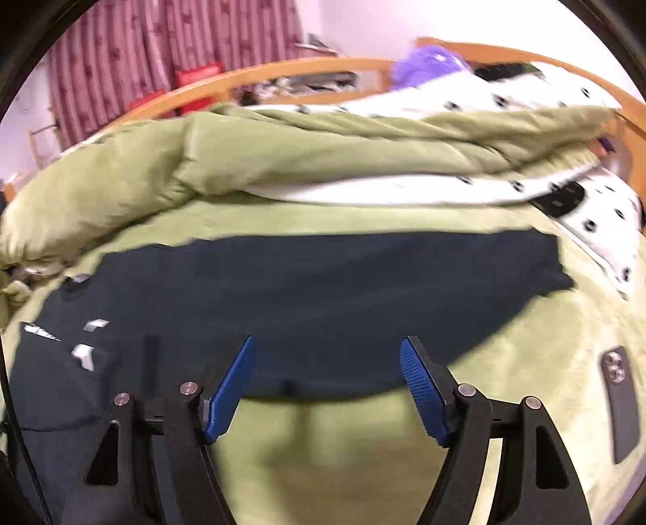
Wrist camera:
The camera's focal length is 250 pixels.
**Question:** Work out how far the puffy green blanket at (x=283, y=162) is from the surface at (x=118, y=263). Report lengths in inches.
**Answer:** 12.7 in

**Question:** What's the depth of the puffy green blanket at (x=283, y=162) in this frame, in inches?
**Answer:** 13.2 in

**Question:** Which of the surface at (x=311, y=68) and the surface at (x=389, y=326) is the camera farther from?
**Answer:** the surface at (x=311, y=68)

**Question:** the depth at the surface at (x=496, y=299), in inches?
**Answer:** 7.8 in

